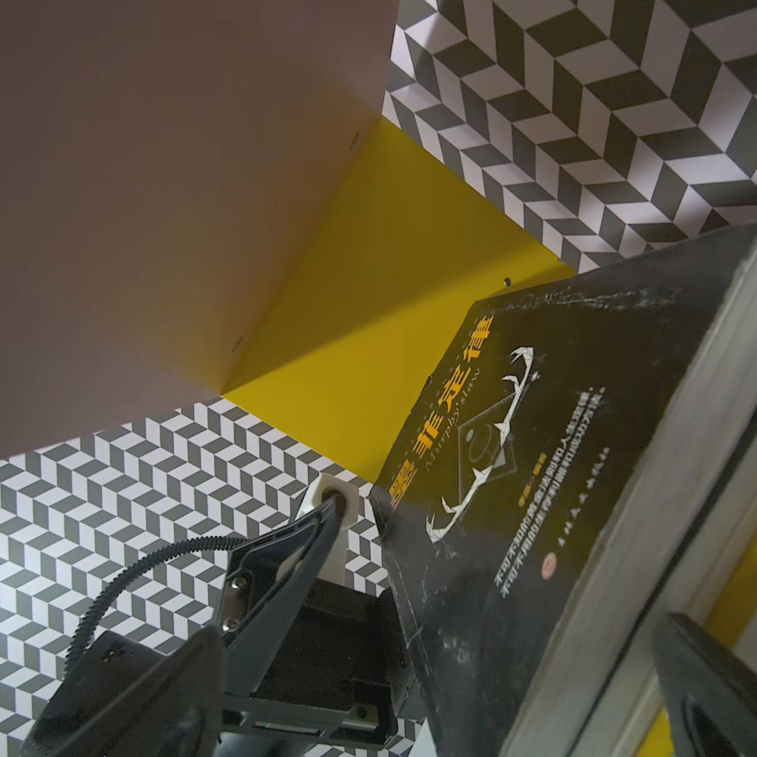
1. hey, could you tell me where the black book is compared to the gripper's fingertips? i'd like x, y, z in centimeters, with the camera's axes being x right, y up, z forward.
(5.1, 4.9, 1.1)
